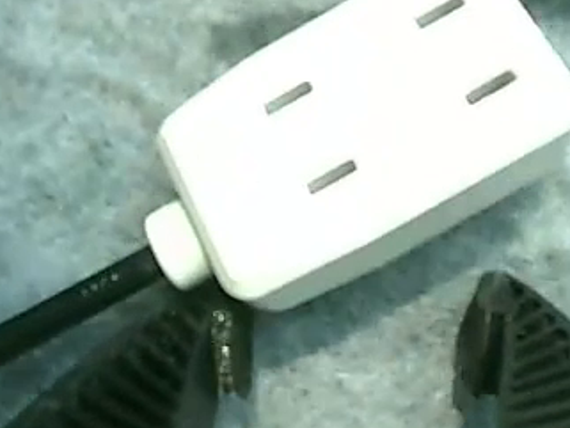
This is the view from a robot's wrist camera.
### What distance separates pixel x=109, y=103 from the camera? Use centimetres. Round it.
12cm

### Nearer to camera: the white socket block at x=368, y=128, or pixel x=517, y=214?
the white socket block at x=368, y=128

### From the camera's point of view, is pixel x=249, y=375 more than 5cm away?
yep

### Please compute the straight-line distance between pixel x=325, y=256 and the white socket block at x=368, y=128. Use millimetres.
17mm

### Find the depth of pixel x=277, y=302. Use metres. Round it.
0.11m

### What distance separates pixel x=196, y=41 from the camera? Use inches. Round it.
5in

